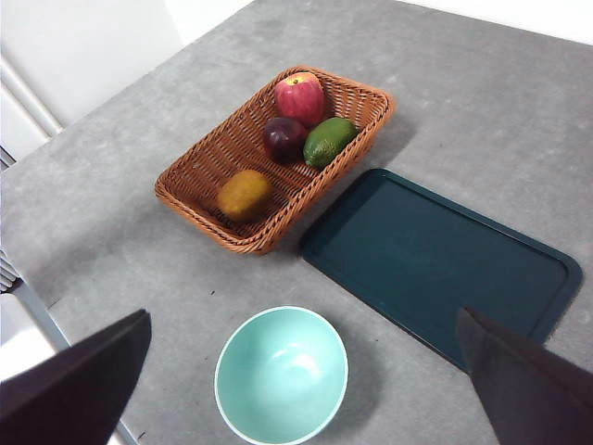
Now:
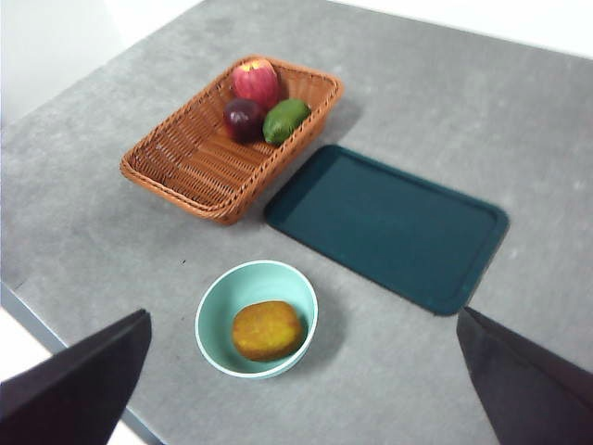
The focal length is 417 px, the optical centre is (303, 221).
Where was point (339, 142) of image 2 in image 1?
[387, 165]
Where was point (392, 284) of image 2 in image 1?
[437, 343]
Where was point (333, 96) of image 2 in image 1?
[382, 116]
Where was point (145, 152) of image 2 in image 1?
[181, 172]
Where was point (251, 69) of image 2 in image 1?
[295, 83]
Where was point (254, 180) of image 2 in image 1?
[289, 211]
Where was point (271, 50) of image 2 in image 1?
[322, 57]
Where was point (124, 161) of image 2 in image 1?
[159, 182]
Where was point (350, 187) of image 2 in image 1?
[396, 220]
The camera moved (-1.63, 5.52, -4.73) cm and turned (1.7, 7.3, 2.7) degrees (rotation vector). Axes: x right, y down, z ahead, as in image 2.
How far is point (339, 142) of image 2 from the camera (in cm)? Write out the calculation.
Same point in image 1: (387, 165)
Lens distortion: small
With the camera's turn undone = (387, 165) rotated by (-1.7, -7.3, -2.7) degrees = (330, 176)
Disparity in y = 176 − 142 = 34 px
Pixels from centre = 176 − 221 = -45 px
Depth = (focal length × move down − pixels from centre × move ahead) / disparity = (417 × 5.52 − (-45) × (-4.73)) / 34 = (2301.84 − 212.85) / 34 = 2088.99 / 34 = 61.4 cm
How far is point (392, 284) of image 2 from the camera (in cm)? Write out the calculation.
Same point in image 1: (437, 343)
Lens distortion: small
With the camera's turn undone = (437, 343) rotated by (-1.7, -7.3, -2.7) degrees = (387, 347)
Disparity in y = 347 − 284 = 63 px
Pixels from centre = 347 − 221 = 126 px
Depth = (focal length × move down − pixels from centre × move ahead) / disparity = (417 × 5.52 − 126 × (-4.73)) / 63 = (2301.84 − (-595.98)) / 63 = 2897.82 / 63 = 46.0 cm
